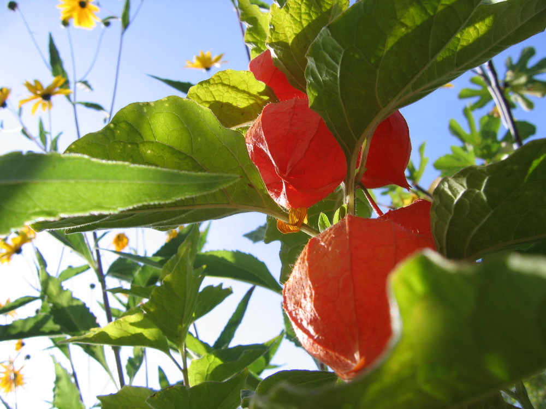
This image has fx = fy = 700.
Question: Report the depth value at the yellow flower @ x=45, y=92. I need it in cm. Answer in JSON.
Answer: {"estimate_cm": 87.5}

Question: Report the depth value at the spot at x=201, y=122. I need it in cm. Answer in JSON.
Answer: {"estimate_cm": 27.6}

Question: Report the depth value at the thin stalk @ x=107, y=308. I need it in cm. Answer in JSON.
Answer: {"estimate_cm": 60.6}

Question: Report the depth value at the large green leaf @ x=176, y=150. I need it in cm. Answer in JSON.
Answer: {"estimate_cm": 27.7}

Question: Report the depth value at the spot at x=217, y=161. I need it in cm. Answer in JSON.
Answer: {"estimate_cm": 28.6}

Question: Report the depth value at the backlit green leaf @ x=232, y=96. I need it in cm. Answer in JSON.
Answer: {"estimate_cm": 30.2}

